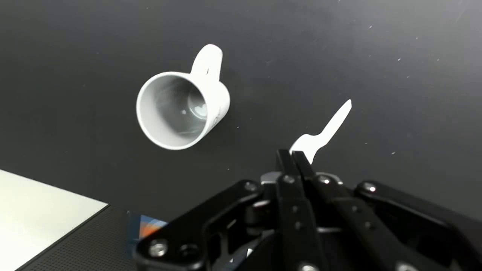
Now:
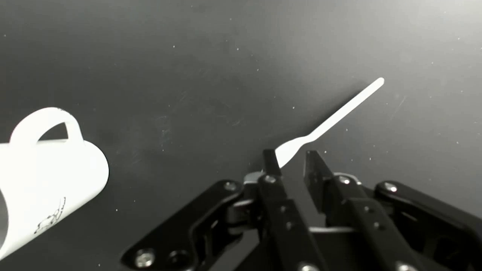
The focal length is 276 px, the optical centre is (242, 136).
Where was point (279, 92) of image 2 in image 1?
[355, 18]
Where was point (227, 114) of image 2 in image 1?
[314, 42]
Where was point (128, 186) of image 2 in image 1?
[243, 109]
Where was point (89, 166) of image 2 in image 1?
[222, 92]
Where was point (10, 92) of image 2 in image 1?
[152, 51]
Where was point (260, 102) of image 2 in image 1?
[340, 29]
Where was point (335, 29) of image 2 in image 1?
out of view
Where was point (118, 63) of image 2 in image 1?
[227, 16]
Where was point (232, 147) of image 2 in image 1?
[320, 68]
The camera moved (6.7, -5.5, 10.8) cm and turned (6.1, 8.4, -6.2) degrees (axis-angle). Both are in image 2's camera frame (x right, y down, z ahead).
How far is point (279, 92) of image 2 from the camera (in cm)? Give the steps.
In image 1: (355, 18)
Lens distortion: small
Corrected for the turn = (355, 18) rotated by (-6.1, -8.4, 6.2) degrees = (316, 66)
Shift in x = 316 − 279 = 37 px
Pixels from centre = 316 − 242 = 74 px
Depth = (focal length × move right − pixels from centre × move ahead) / shift = (276 × 6.7 − 74 × 10.8) / 37 = (1849.2 − 799.2) / 37 = 1050 / 37 = 28.4 cm
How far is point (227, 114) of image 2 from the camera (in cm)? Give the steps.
In image 1: (314, 42)
Lens distortion: small
Corrected for the turn = (314, 42) rotated by (-6.1, -8.4, 6.2) degrees = (278, 82)
Shift in x = 278 − 227 = 51 px
Pixels from centre = 278 − 242 = 36 px
Depth = (focal length × move right − pixels from centre × move ahead) / shift = (276 × 6.7 − 36 × 10.8) / 51 = (1849.2 − 388.8) / 51 = 1460.4 / 51 = 28.6 cm
